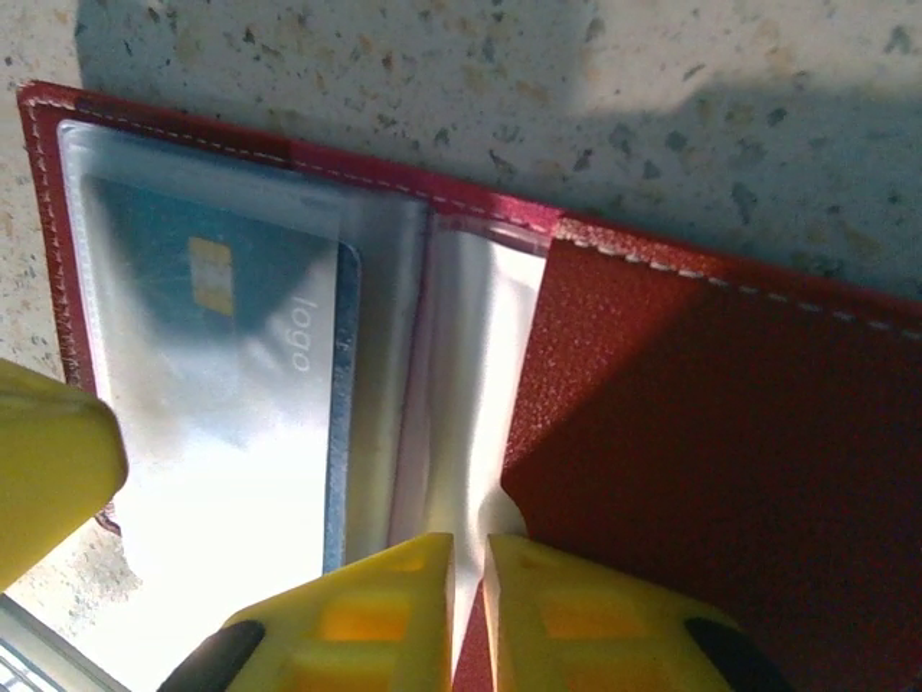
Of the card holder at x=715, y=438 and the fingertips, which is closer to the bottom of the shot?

the fingertips

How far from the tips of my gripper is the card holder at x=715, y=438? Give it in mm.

46 mm

